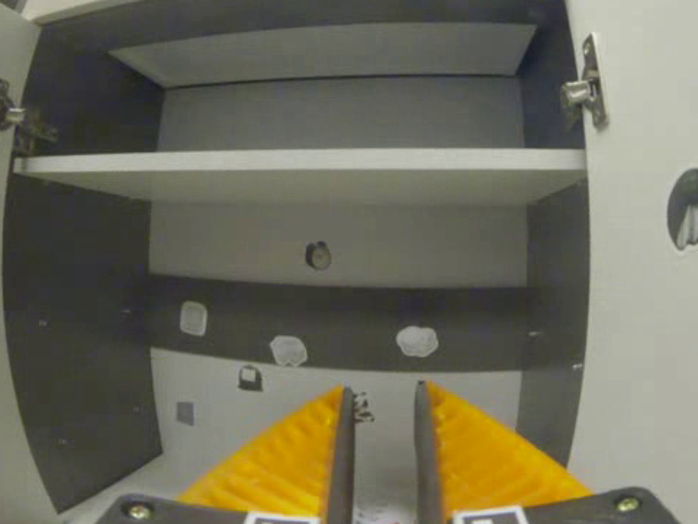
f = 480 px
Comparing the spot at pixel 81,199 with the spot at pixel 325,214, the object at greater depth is the spot at pixel 325,214.
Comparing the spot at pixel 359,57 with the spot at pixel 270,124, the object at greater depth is the spot at pixel 270,124.
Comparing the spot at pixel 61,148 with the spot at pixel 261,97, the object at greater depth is the spot at pixel 261,97.
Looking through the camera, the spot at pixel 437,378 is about 0.549 metres away.
